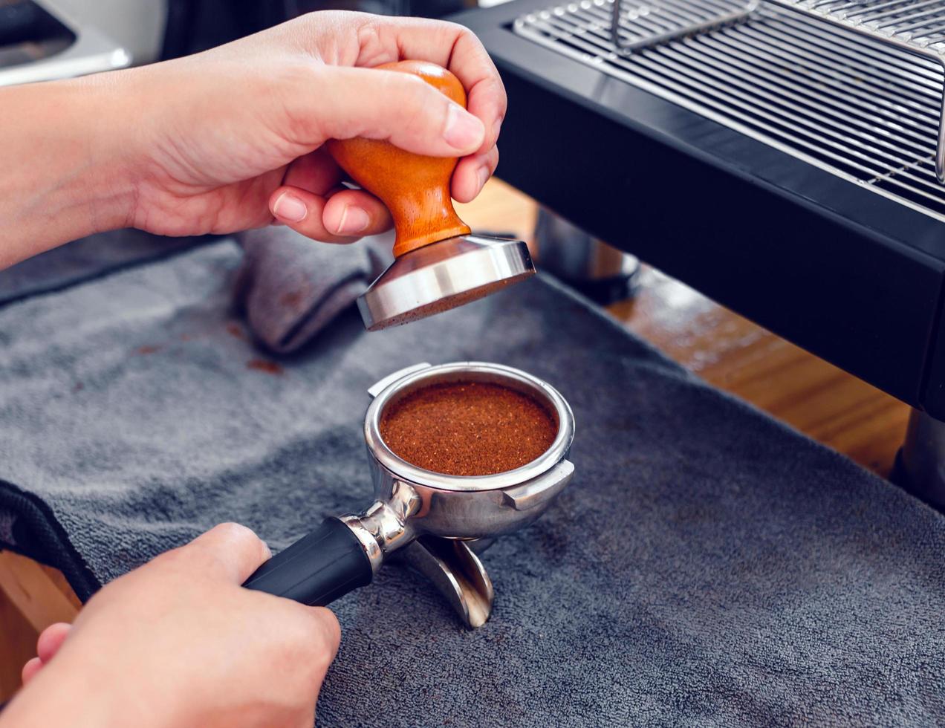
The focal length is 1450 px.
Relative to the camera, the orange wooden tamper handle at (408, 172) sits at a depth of 48.3 centimetres.
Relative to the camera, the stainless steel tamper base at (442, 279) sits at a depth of 45.5 centimetres.
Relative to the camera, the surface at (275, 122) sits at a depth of 49.8 centimetres.
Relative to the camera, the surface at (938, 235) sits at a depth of 48.6 centimetres.
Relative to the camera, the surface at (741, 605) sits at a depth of 51.7 centimetres.
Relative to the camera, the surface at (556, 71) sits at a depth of 60.9 centimetres.
